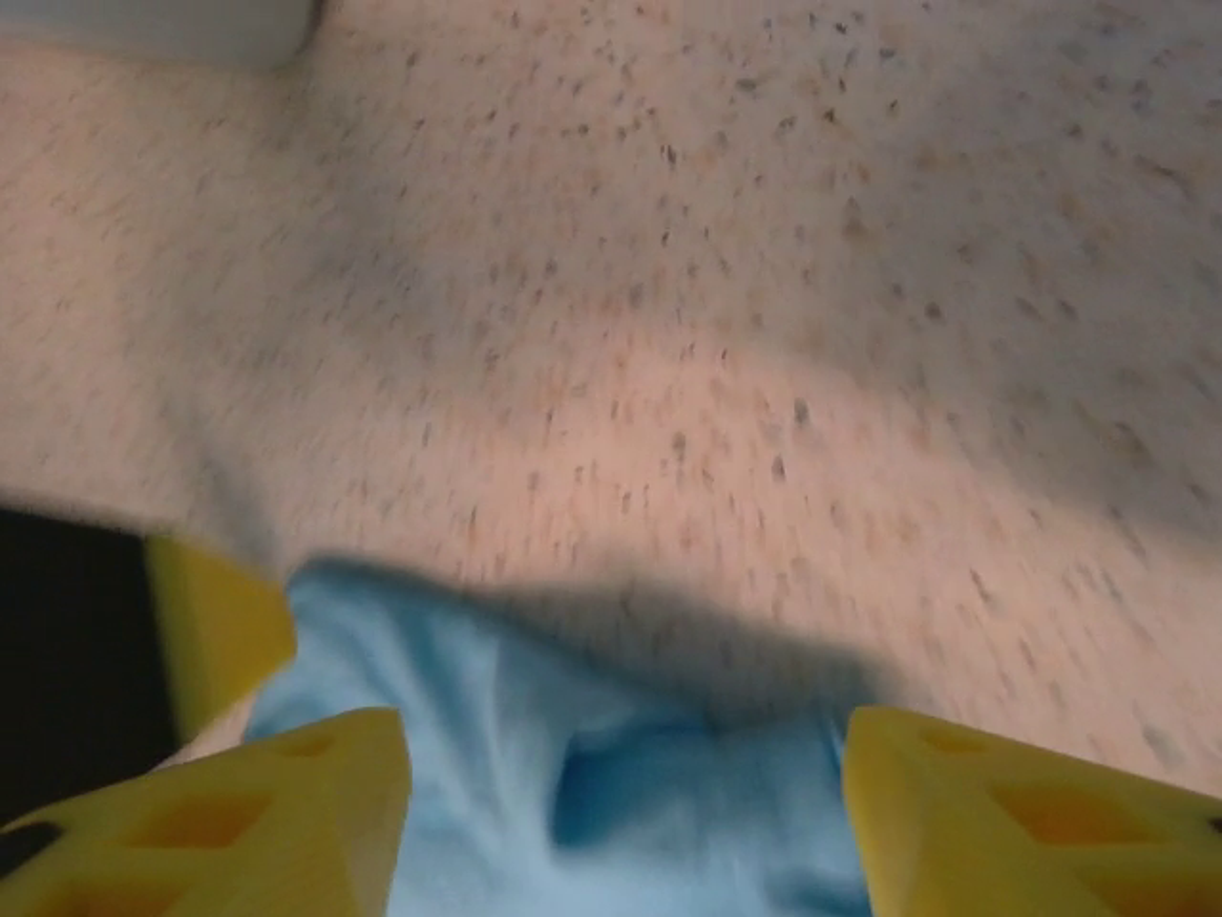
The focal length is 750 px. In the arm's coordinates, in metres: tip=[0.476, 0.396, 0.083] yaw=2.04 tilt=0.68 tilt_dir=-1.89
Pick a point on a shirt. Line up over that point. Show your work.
Shirt: at (573, 746)
Spot straight below the gripper: (785, 639)
Offset right in the picture ≈ -0.035 m
Offset up in the picture ≈ -0.019 m
Picture right, in the arm's axes = (cos(yaw), sin(yaw)) = (cos(2.04), sin(2.04)) = (-0.452, 0.892)
Picture up, in the arm's axes = (-sin(yaw), cos(yaw)) = (-0.892, -0.452)
Move = offset right · picture right + offset up · picture up = -0.035 · (-0.452, 0.892) + (-0.019) · (-0.892, -0.452) = (0.033, -0.023) m
Target = tip + move = (0.476, 0.396) + (0.033, -0.023) = (0.509, 0.373) m
Length of the move = √(0.033² + (-0.023)²) = 0.040 m
Lined up before the move (within 0.02 m)? 0.040 ≥ 0.02, so no
